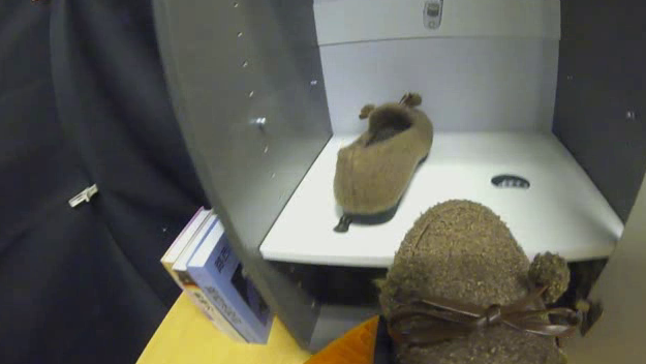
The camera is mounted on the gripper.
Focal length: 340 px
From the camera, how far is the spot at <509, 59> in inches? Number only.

13.7

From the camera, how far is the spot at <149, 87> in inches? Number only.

26.9

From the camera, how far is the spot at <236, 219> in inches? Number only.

10.2

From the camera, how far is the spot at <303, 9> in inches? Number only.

14.0

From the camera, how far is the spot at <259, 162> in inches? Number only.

11.8

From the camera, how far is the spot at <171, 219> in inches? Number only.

35.1

